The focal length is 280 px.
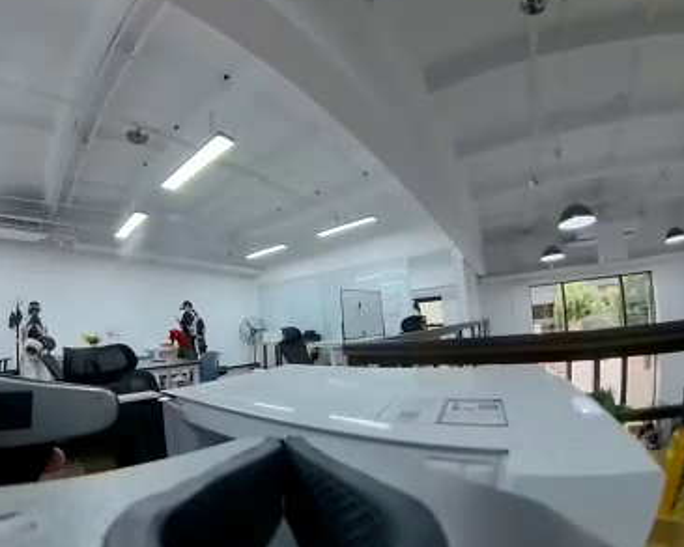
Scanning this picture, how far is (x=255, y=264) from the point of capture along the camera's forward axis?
5509 mm

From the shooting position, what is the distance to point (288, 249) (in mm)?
5454

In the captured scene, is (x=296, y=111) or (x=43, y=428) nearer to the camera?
(x=43, y=428)

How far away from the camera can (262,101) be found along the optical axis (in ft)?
9.05

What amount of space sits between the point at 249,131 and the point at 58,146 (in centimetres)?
252.0

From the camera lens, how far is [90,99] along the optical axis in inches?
79.59

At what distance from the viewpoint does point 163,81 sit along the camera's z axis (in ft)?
7.30

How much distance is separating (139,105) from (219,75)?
988 mm

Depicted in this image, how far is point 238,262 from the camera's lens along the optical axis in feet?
17.73

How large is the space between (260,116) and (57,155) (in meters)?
2.79

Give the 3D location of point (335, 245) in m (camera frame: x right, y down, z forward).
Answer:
(-0.117, -0.540, 5.439)

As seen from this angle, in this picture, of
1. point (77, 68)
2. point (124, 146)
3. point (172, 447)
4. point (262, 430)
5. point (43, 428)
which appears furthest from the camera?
point (124, 146)

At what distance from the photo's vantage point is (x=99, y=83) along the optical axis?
1.92 m

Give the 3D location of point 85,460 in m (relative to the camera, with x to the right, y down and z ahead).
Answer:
(-0.270, 0.204, 0.187)

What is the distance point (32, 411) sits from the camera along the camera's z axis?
78mm

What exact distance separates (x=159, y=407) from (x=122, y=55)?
321.7 centimetres

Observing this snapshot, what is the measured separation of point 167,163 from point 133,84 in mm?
1209

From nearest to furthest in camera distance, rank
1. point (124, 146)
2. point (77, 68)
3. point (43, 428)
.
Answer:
1. point (43, 428)
2. point (77, 68)
3. point (124, 146)

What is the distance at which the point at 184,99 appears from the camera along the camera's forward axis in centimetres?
250.2

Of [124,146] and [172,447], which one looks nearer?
[172,447]

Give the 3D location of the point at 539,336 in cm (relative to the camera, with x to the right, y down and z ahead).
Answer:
(50.1, 14.8, 65.3)

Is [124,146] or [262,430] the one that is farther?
[124,146]

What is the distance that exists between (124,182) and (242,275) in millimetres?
2836
